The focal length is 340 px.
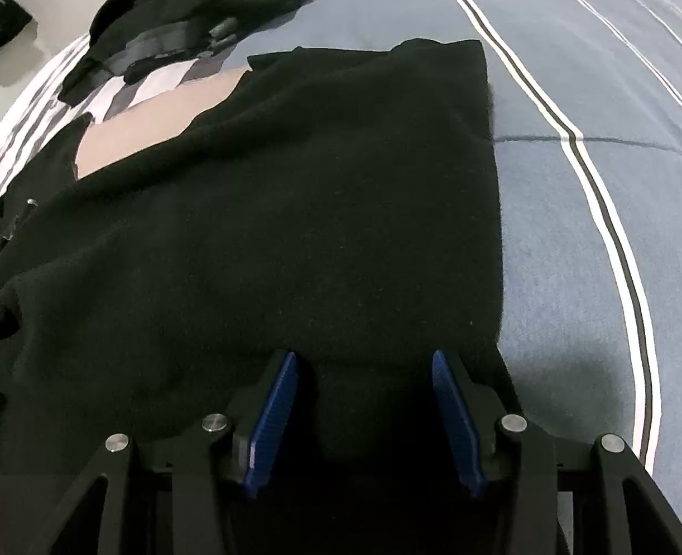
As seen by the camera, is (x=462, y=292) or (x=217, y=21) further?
(x=217, y=21)

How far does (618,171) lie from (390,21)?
22.5 centimetres

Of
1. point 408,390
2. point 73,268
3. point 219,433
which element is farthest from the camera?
point 73,268

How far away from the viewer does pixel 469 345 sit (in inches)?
4.36

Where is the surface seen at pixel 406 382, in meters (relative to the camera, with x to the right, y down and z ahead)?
(0.021, 0.035, 0.108)

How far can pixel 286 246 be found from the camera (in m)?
0.129

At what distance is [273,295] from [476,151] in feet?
0.343

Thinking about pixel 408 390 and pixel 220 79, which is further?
pixel 220 79

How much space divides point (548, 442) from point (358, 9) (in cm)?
35.8

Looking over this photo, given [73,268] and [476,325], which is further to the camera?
[73,268]

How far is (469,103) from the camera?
0.146 meters

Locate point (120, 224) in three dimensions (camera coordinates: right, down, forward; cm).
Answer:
(-11.6, -2.6, 15.1)

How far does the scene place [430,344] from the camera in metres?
0.111

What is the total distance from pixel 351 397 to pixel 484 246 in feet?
0.244

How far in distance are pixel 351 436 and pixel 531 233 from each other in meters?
0.111

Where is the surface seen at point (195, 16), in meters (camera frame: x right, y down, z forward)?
(-0.145, -0.243, 0.233)

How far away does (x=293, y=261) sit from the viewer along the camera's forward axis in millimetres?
127

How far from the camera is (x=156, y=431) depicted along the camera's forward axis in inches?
4.32

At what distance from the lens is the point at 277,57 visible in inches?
8.04

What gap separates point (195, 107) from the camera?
0.213 meters

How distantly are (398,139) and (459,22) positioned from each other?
0.639 feet

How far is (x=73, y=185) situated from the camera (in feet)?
0.520

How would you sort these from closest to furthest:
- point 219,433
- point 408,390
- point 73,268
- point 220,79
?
1. point 219,433
2. point 408,390
3. point 73,268
4. point 220,79
